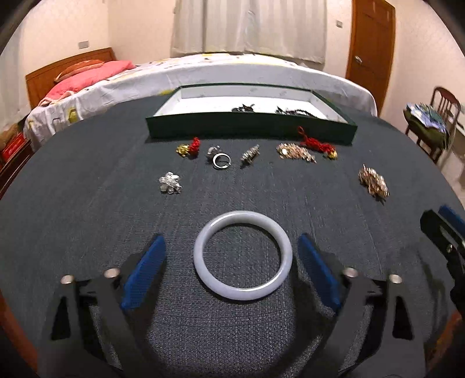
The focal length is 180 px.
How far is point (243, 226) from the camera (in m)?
0.139
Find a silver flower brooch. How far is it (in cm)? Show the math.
Pixel: (170, 183)
Edge pixels: (168, 171), (172, 194)
Size in the image = √((172 - 168)² + (194 - 171)²) = 23 px
Real size ≈ 2.3 cm
Distance = focal length · real size / size in the image = 180 · 2.3 / 23 = 18.0 cm
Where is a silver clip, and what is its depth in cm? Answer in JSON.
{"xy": [250, 154], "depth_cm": 19.7}
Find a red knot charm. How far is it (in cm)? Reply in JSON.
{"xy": [316, 144], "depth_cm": 21.8}
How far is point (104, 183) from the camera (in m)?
0.173
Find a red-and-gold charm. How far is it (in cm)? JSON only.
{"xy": [189, 148], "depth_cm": 20.7}
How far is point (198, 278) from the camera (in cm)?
10.8
